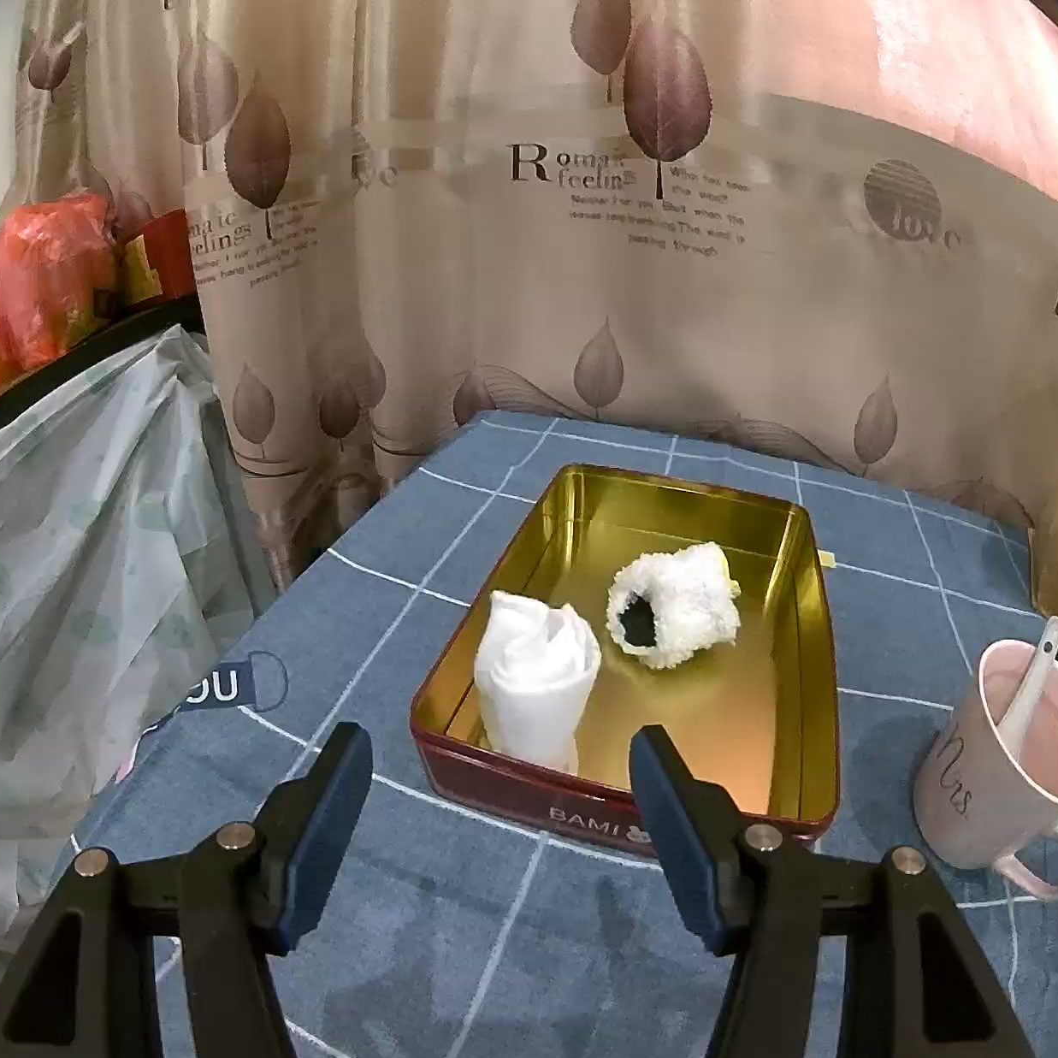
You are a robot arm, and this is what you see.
1. In this image, is the rolled white cloth narrower than 2.3cm? (Y/N)
N
2. How far from the camera would you say the leaf-print curtain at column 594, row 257 is? Measure in centimetres. Round it. Leave out the unit.
40
3. Camera-to-rolled white cloth range? Measure in centimetres. Round it. Leave out the unit.
18
